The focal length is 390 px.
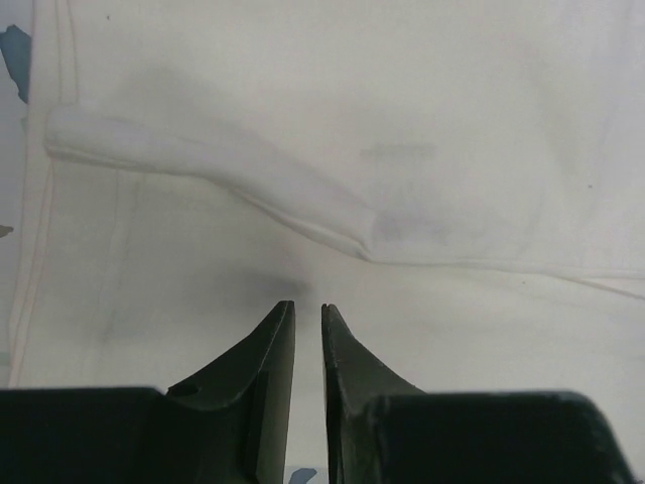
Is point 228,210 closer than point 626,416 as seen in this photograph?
Yes

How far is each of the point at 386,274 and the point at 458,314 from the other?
1.83 inches

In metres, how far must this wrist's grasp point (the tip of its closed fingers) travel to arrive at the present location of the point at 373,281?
0.038

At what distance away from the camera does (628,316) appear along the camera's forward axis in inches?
8.65

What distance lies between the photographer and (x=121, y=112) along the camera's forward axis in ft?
0.424

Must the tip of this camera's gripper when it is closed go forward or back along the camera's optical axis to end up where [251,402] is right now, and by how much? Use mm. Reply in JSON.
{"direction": "back", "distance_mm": 83}

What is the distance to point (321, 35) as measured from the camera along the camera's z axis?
135 millimetres

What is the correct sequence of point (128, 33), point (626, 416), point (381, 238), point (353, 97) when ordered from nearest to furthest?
point (128, 33) → point (353, 97) → point (381, 238) → point (626, 416)

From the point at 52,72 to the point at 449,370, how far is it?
0.681 feet

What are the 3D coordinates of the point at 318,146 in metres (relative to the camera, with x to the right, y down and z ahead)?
(-0.004, -0.037, 0.148)

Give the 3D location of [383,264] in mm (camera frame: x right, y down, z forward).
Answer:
(24, 8, 171)

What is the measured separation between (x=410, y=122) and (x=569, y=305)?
135 mm

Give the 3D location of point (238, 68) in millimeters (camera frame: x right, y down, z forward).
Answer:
(-31, -60, 133)

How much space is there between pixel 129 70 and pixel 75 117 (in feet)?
0.077

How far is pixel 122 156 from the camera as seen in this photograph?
0.134 meters

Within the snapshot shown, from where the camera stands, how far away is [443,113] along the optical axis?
0.155 metres

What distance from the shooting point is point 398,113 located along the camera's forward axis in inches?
5.92

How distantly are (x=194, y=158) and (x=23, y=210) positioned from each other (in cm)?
6.0

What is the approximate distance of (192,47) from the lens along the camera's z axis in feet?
0.419

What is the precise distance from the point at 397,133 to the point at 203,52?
0.075 m

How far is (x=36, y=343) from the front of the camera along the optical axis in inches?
5.88

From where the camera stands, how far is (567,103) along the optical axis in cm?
16.5

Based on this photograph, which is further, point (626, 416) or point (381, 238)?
point (626, 416)

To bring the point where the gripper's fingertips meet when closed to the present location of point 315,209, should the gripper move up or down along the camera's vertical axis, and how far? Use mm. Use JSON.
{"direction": "up", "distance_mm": 39}

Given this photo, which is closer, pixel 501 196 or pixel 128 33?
pixel 128 33

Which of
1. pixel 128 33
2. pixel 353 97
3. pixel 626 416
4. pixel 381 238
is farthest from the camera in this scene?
pixel 626 416

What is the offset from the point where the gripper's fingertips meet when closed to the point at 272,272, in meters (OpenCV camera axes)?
(-0.015, -0.013, 0.013)
